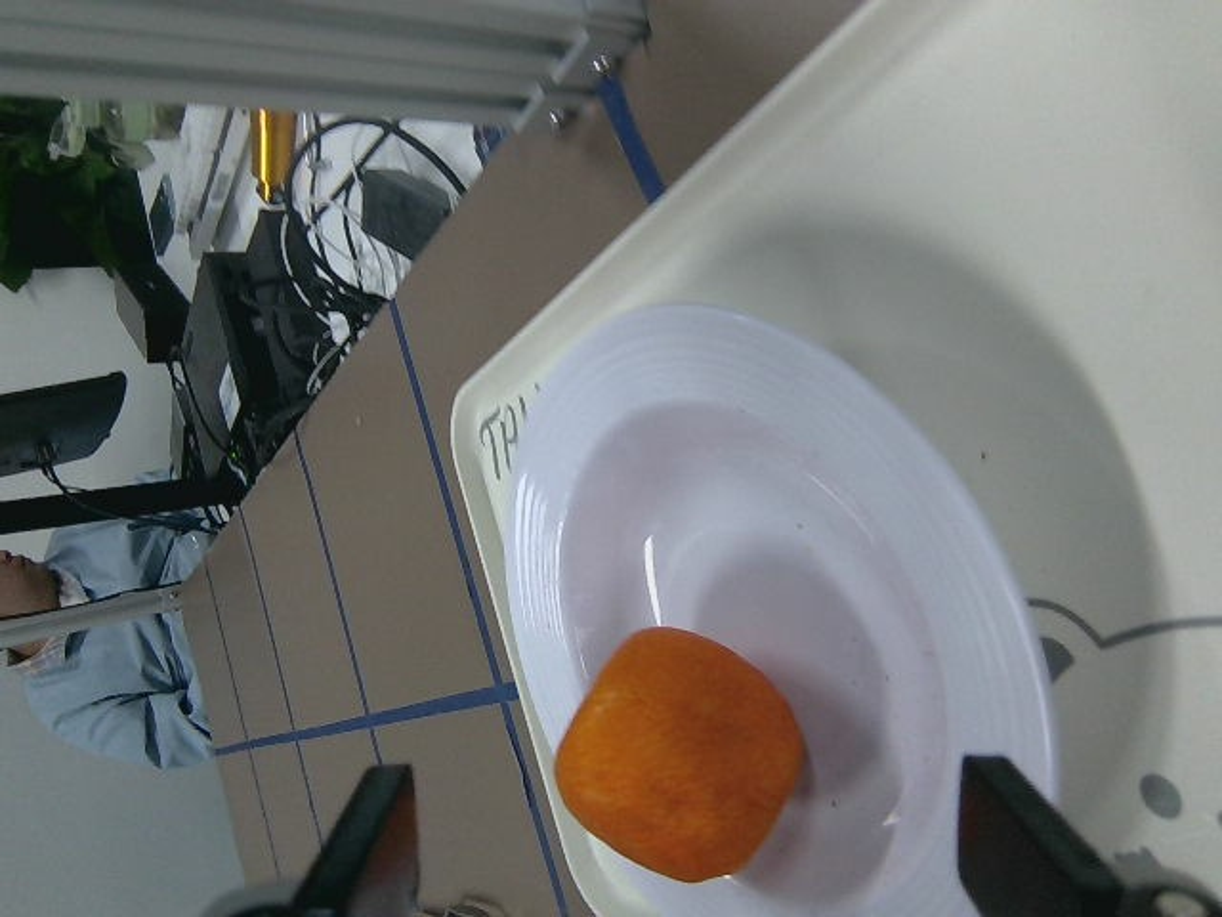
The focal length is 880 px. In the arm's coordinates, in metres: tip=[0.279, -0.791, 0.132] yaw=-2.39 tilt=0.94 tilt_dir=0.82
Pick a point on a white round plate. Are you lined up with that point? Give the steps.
White round plate: at (718, 482)
Going straight down, the gripper lands at: (982, 659)
Gap right in the image ≈ -0.113 m
Gap up in the image ≈ 0.027 m
Image right, in the arm's axes = (cos(yaw), sin(yaw)) = (cos(-2.39), sin(-2.39)) = (-0.731, -0.683)
Image up, in the arm's axes = (-sin(yaw), cos(yaw)) = (0.683, -0.731)
Move = gap right × image right + gap up × image up = -0.113 × (-0.731, -0.683) + 0.027 × (0.683, -0.731) = (0.101, 0.057) m
Goal = tip + move = (0.279, -0.791) + (0.101, 0.057) = (0.380, -0.734) m
Length of the move = √(0.101² + 0.057²) = 0.116 m
Lined up (within 0.02 m)? 0.116 ≥ 0.02, so no
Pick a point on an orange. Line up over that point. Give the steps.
Orange: at (680, 755)
Going straight down, the gripper lands at: (982, 659)
Gap right in the image ≈ -0.078 m
Gap up in the image ≈ -0.046 m
Image right, in the arm's axes = (cos(yaw), sin(yaw)) = (cos(-2.39), sin(-2.39)) = (-0.731, -0.683)
Image up, in the arm's axes = (-sin(yaw), cos(yaw)) = (0.683, -0.731)
Move = gap right × image right + gap up × image up = -0.078 × (-0.731, -0.683) + (-0.046) × (0.683, -0.731) = (0.026, 0.087) m
Goal = tip + move = (0.279, -0.791) + (0.026, 0.087) = (0.305, -0.704) m
Length of the move = √(0.026² + 0.087²) = 0.091 m
Lined up to begin with (within 0.02 m)? 0.091 ≥ 0.02, so no
